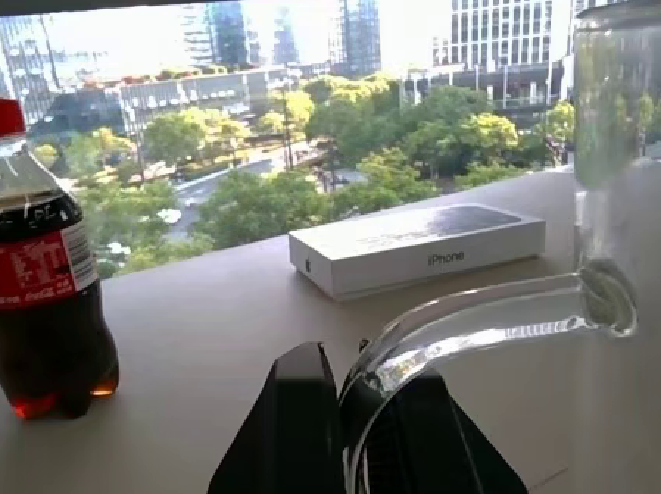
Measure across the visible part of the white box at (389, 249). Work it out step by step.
True size ≈ 17.8 cm
Edges: (299, 270), (530, 217)
Apparent size = √((530 - 299)² + (270 - 217)²) = 237 px
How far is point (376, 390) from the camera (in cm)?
7.8
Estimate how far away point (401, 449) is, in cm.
6.9
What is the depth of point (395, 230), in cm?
44.6
